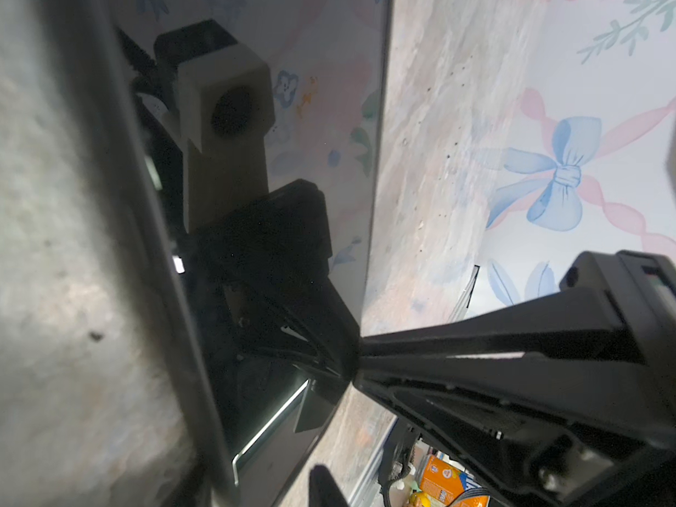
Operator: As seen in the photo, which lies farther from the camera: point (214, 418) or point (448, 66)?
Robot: Point (448, 66)
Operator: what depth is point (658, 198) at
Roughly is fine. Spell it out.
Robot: Fifty-six centimetres
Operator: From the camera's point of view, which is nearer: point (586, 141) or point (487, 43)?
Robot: Point (487, 43)
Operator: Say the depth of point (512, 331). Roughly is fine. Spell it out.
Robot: Fourteen centimetres
